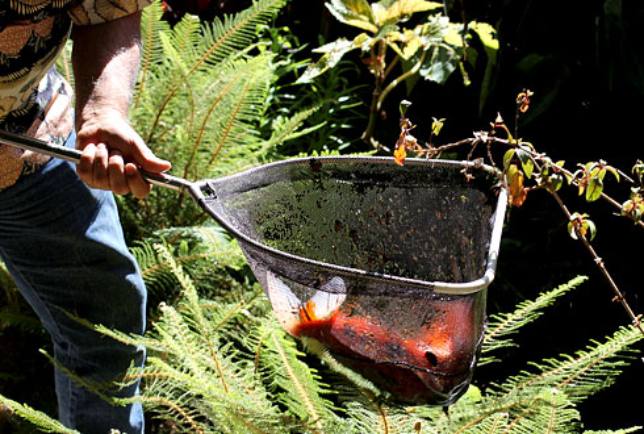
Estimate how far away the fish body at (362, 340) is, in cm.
188.0
